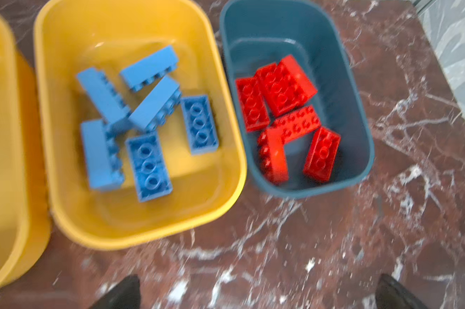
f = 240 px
left or right of the gripper, the red lego @ (323, 149)? right
Looking at this photo, what's the depth of the red lego @ (323, 149) (metres)? Roughly is fine. Just the number. 0.32
